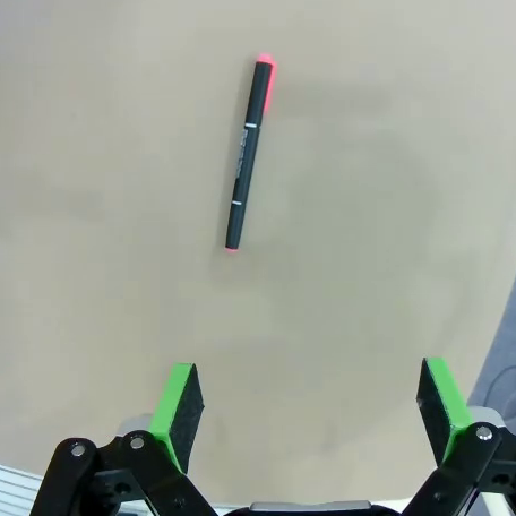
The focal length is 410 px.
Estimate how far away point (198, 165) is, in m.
0.27
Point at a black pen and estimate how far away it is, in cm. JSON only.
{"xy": [265, 68], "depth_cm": 24.6}
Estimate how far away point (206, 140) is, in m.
0.26
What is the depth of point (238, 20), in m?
0.24
